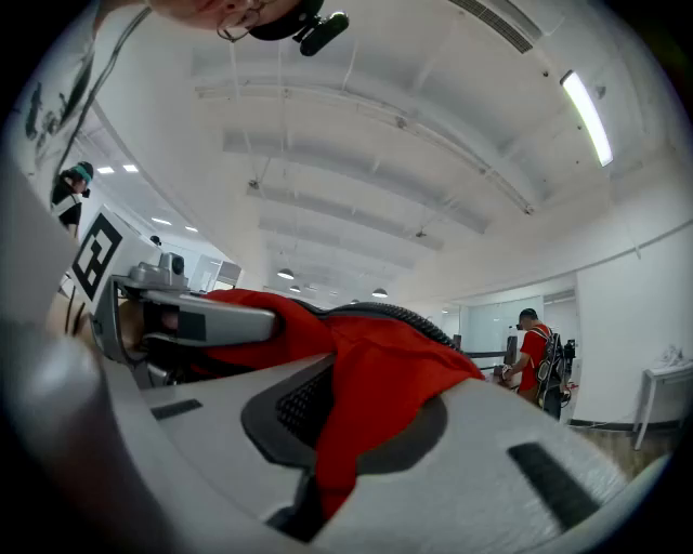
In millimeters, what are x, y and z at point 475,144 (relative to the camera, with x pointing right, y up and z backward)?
(1590, 1596, -1409)

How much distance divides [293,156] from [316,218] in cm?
200.1

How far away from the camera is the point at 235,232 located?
4059mm

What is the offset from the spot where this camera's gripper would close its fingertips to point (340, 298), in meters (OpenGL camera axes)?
(-0.421, -1.292, -7.993)

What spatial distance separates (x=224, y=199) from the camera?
3069mm

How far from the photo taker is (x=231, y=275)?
5.504m

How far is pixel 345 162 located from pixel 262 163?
1683 millimetres

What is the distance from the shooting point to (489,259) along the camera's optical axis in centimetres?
285.4

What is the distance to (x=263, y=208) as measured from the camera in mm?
4199

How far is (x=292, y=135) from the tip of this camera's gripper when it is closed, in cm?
316.9

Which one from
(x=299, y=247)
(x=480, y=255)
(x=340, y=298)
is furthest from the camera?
(x=340, y=298)

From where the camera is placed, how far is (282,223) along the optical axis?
4.869m

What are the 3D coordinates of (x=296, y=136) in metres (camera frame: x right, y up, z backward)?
(-0.864, 2.200, -2.142)

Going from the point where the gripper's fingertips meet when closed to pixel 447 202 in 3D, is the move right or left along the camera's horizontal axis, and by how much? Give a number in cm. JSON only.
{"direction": "right", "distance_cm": 196.9}

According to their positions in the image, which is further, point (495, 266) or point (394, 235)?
point (394, 235)

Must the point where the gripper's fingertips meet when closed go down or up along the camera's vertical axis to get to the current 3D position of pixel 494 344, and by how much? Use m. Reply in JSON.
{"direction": "down", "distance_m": 2.197}

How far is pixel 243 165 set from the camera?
2.644 meters

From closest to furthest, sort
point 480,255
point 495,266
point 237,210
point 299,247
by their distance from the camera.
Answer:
point 495,266 < point 480,255 < point 237,210 < point 299,247

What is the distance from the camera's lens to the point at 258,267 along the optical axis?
633.4cm

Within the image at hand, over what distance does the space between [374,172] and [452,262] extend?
3089 mm

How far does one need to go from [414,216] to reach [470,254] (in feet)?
5.485

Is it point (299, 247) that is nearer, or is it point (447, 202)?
point (447, 202)

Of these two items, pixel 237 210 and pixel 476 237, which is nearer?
pixel 476 237

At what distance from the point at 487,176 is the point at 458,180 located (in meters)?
0.530

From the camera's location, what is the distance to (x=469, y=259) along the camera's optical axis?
3.412 meters

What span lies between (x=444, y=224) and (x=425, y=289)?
2.122 meters

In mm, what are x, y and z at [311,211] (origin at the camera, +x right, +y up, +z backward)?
(-998, 1588, -4106)
